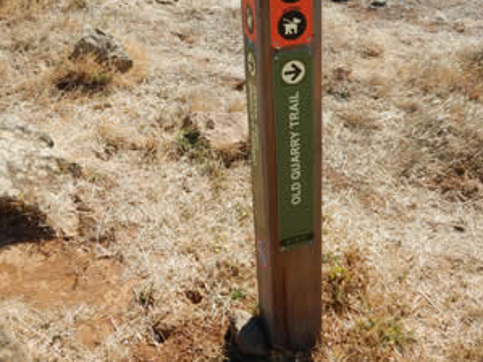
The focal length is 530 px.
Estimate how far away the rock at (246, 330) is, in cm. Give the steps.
Edge pixels: (242, 310), (254, 356)
Real span: about 24.3 cm
Span in pixels = sqrt((254 - 242)^2 + (356 - 310)^2) = 48 px
Distance from the camera = focal length * real span / span in pixels = 530 * 24.3 / 48 = 268.3 cm
